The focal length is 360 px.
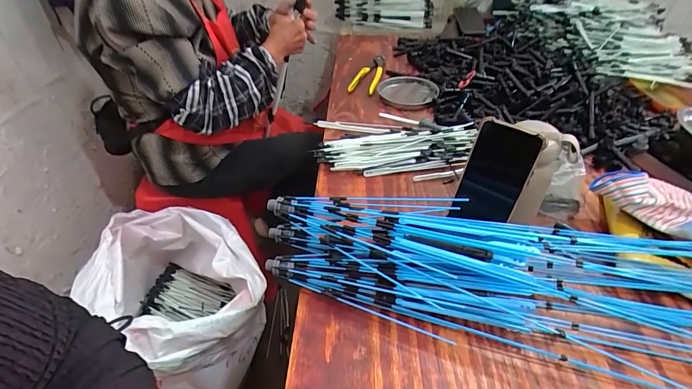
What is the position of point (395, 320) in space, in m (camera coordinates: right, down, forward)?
(0.056, 0.142, 0.408)

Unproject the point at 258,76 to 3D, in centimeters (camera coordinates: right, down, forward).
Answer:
(-17.9, -24.2, 74.7)

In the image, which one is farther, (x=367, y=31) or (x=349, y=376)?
(x=367, y=31)

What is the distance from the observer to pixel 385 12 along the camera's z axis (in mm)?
1221

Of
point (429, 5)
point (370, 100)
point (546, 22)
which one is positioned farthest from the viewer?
point (429, 5)

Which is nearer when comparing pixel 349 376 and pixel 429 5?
pixel 349 376

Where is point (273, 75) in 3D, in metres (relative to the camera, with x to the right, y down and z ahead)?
(-0.152, -0.250, 0.760)

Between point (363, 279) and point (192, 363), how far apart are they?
484mm

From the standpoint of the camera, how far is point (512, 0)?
48.99 inches

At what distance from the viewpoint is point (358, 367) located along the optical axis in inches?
14.78

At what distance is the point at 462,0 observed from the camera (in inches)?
53.44

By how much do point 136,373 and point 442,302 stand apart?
0.999 ft

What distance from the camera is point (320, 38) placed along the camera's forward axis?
129.8cm

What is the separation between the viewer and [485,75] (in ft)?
2.60

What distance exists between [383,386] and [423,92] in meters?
0.63

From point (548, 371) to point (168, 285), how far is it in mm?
909

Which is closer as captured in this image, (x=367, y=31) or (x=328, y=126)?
(x=328, y=126)

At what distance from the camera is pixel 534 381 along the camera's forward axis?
365 millimetres

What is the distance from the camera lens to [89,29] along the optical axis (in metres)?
0.64

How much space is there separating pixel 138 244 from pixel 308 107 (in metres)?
0.87

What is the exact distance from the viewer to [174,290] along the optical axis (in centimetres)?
96.3

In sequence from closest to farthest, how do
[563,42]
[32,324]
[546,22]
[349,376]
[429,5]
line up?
[32,324] → [349,376] → [563,42] → [546,22] → [429,5]

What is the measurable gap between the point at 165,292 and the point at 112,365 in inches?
28.40
